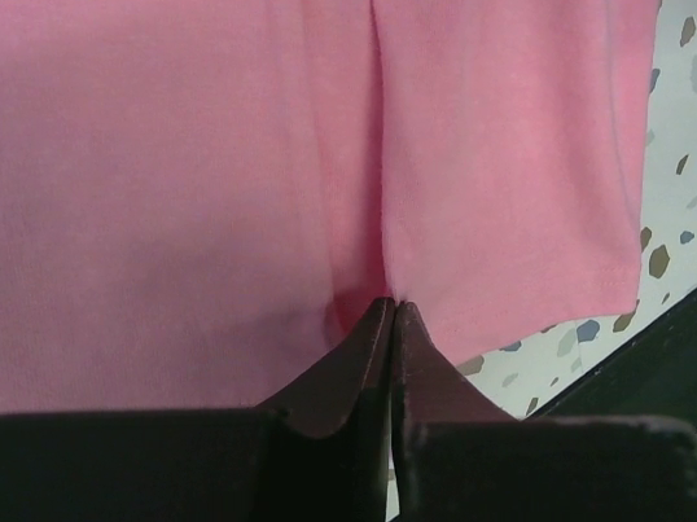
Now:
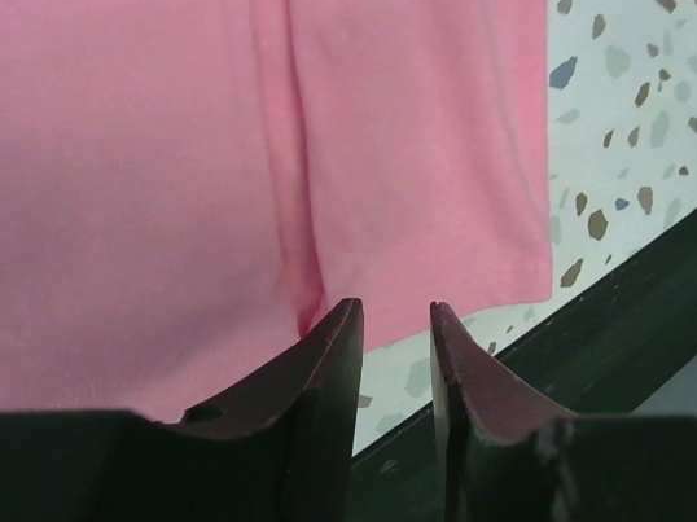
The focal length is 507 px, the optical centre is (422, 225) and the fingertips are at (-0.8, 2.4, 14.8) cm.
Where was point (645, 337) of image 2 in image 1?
[695, 378]
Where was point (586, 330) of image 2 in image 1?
[634, 377]
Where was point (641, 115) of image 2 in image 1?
out of view
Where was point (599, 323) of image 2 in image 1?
[648, 368]
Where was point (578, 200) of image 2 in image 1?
[642, 235]
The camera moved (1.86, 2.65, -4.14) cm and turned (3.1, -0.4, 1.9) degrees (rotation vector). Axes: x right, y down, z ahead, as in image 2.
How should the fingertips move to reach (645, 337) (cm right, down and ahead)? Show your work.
In image 1: (695, 378)
Lens distortion: small
Without the rotation = (695, 378) rotated by (-3.1, 0.4, -1.9) degrees = (710, 400)
Disparity in x = 710 - 645 = 65 px
Pixels from centre = 710 - 422 = 288 px
Depth = (focal length * move right - pixels from centre * move ahead) / disparity = (507 * 1.86 - 288 * (-4.14)) / 65 = (943.02 - (-1192.32)) / 65 = 2135.34 / 65 = 32.9 cm
Right of the camera: about 14.6 cm
Down from the camera: about 7.3 cm
Offset = (right, down, depth) - fingertips = (14.6, 7.3, 32.9) - (-0.8, 2.4, 14.8) = (15.4, 4.9, 18.1) cm
Between the fingers? no
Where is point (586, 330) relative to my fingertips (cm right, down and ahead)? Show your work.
In image 1: (634, 377)
Lens distortion: small
Without the rotation = (634, 377) rotated by (-3.1, 0.4, -1.9) degrees = (647, 401)
Disparity in y = 401 - 330 = 71 px
Pixels from centre = 401 - 225 = 176 px
Depth = (focal length * move down - pixels from centre * move ahead) / disparity = (507 * 2.65 - 176 * (-4.14)) / 71 = (1343.55 - (-728.64)) / 71 = 2072.19 / 71 = 29.2 cm
Right of the camera = (x - centre x) * depth / focal length = (586 - 422) * 29.2 / 507 = 9.4 cm
Down from the camera = (y - centre y) * depth / focal length = (330 - 225) * 29.2 / 507 = 6.0 cm
Offset = (right, down, depth) - fingertips = (9.4, 6.0, 29.2) - (-0.8, 2.4, 14.8) = (10.2, 3.6, 14.4) cm
Between the fingers? no
